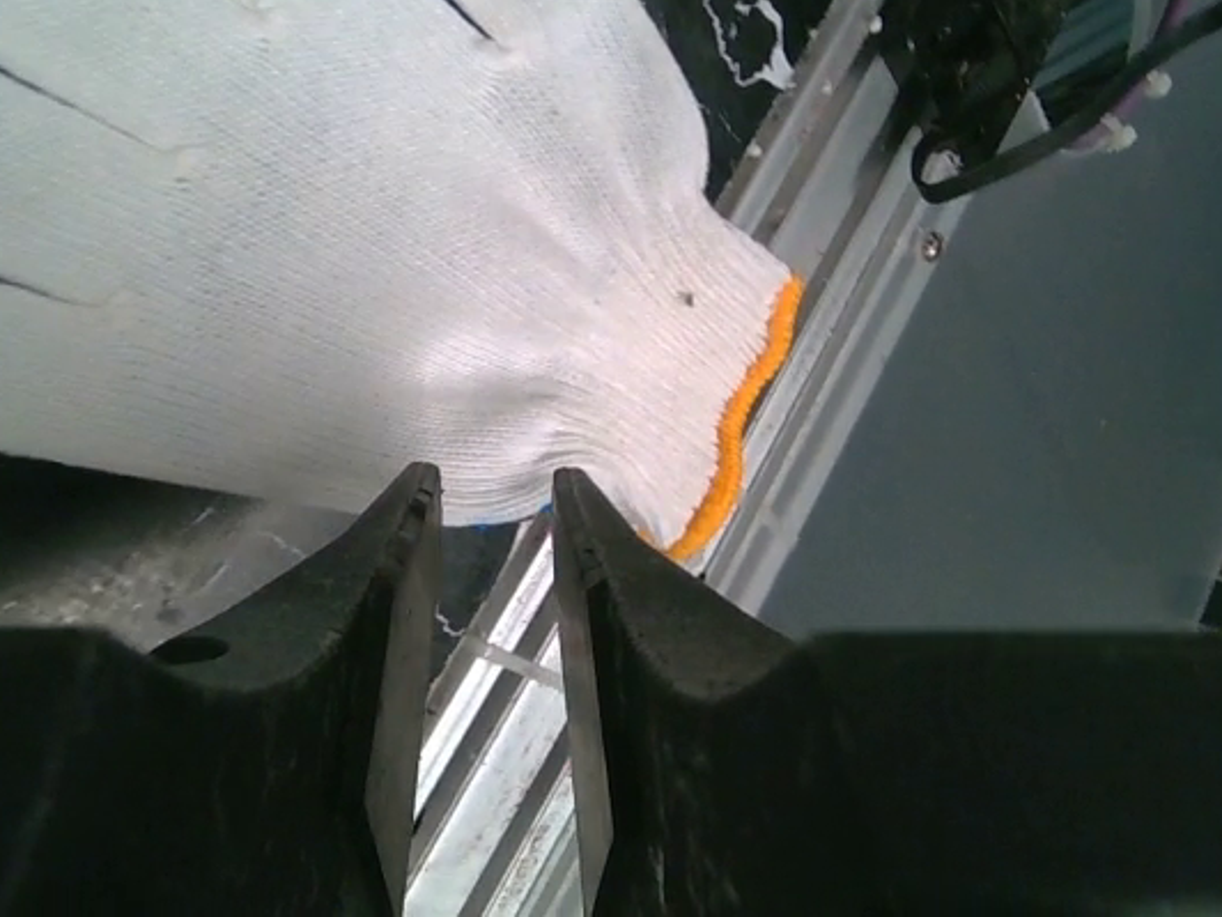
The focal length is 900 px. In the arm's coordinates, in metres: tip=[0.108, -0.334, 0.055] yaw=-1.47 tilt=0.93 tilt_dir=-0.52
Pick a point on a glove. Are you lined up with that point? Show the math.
Glove: pixel (295, 210)
Where the gripper would land if lowered straight down: (407, 454)
Offset right in the picture ~ -0.020 m
Offset up in the picture ~ 0.045 m
Picture right, in the arm's axes = (cos(yaw), sin(yaw)) = (cos(-1.47), sin(-1.47)) = (0.101, -0.995)
Picture up, in the arm's axes = (-sin(yaw), cos(yaw)) = (0.995, 0.101)
Move = offset right * picture right + offset up * picture up = -0.020 * (0.101, -0.995) + 0.045 * (0.995, 0.101) = (0.043, 0.024) m
New position = tip + move = (0.108, -0.334) + (0.043, 0.024) = (0.151, -0.310) m
Length of the move = sqrt(0.043**2 + 0.024**2) = 0.049 m
Lined up (within 0.02 m)? 0.049 >= 0.02, so no
